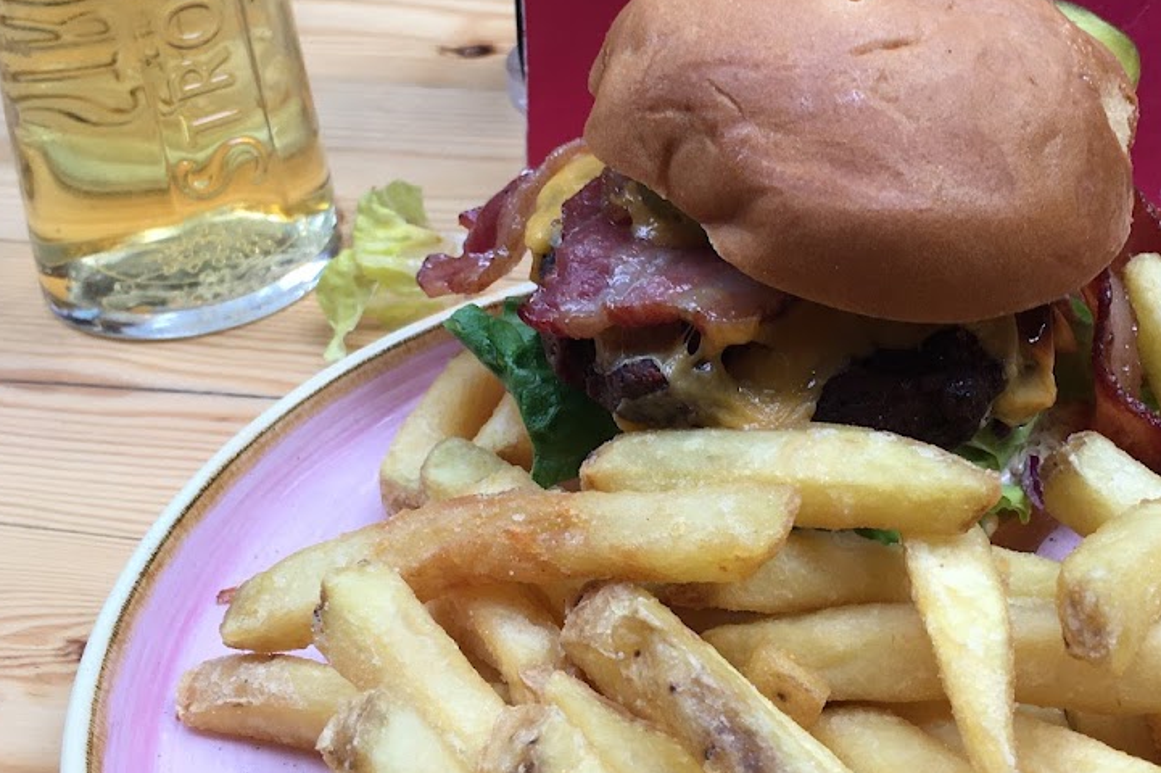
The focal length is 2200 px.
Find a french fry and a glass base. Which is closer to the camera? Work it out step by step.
French fry: at (524, 549), depth ≈ 34.0 cm
Glass base: at (203, 298), depth ≈ 51.3 cm
Comparison: 34.0 < 51.3
Closer to the camera: french fry
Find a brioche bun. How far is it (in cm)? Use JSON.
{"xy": [871, 119], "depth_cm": 36.8}
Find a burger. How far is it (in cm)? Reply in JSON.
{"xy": [831, 206], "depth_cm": 36.5}
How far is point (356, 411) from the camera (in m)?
0.435
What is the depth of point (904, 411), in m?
0.382
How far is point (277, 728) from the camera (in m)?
0.359
